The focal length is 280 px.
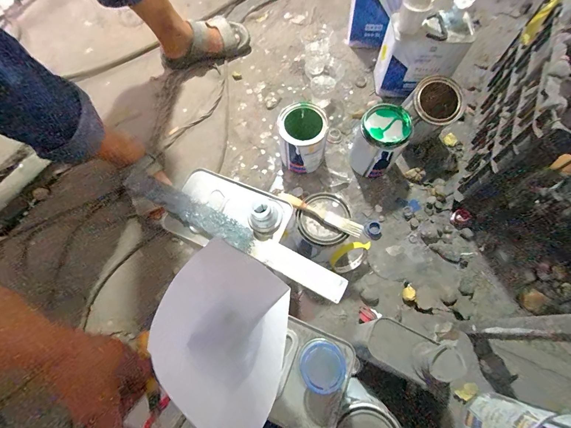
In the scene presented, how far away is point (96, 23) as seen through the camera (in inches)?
39.06

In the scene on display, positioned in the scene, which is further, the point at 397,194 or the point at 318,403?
the point at 397,194

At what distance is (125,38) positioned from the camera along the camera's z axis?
1002 millimetres

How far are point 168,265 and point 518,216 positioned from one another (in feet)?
2.46

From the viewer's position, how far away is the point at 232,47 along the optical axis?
2.710ft

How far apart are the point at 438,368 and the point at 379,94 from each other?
0.67 meters

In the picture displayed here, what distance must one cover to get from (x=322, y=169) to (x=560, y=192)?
1.453 feet

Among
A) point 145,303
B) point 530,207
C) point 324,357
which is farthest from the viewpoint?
point 145,303

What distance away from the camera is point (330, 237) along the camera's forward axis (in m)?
0.52

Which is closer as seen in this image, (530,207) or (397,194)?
(530,207)

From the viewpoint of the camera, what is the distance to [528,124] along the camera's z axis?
447 mm

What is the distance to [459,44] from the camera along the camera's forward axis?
2.055 feet

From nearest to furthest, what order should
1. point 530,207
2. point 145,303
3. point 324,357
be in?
point 324,357 → point 530,207 → point 145,303

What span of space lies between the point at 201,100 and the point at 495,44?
90.4 cm

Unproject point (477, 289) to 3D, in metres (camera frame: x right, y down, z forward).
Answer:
(0.412, 0.161, 0.607)

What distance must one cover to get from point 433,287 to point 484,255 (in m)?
0.14

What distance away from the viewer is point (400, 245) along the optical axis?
64.6 centimetres

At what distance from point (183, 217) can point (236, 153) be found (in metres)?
0.38

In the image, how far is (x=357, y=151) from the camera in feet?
2.35

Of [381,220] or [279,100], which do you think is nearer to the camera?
[381,220]

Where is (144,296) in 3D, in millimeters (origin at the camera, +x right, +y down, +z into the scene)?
(-313, 182, 629)

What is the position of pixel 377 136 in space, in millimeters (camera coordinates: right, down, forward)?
(187, -157, 573)

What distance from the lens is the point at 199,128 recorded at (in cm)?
76.6
